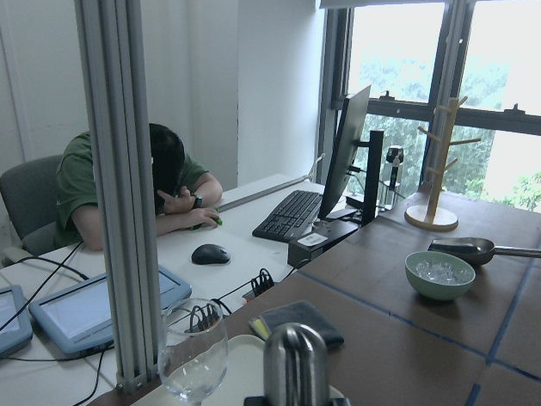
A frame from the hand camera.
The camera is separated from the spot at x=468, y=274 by 31 in.
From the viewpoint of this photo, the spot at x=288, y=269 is 43 in away.
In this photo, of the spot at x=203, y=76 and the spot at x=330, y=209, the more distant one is the spot at x=203, y=76.
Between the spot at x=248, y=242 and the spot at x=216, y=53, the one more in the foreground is the spot at x=248, y=242.
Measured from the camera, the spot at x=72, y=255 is 44 in away.
